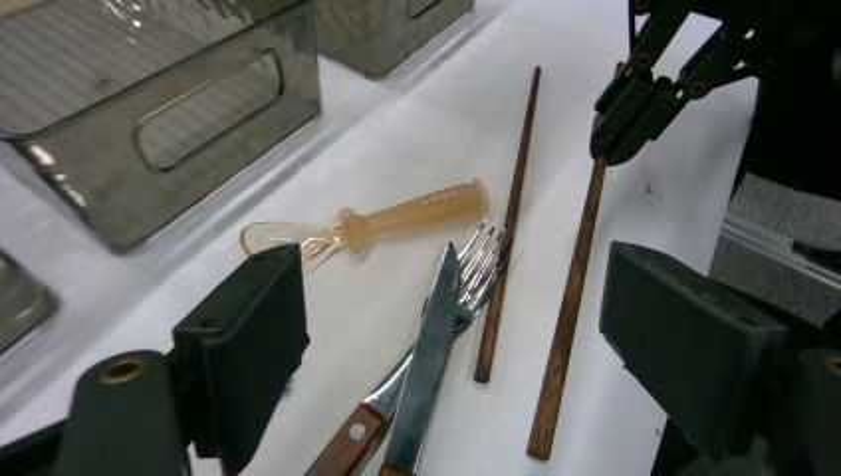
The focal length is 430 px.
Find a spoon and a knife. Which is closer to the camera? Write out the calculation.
Spoon: pixel (457, 203), depth: about 23.0 cm
Knife: pixel (419, 393), depth: about 18.0 cm
Compare the depths: 18.0 < 23.0
Answer: knife
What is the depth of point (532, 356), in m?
0.20
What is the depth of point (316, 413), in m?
0.18
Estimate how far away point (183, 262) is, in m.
0.21
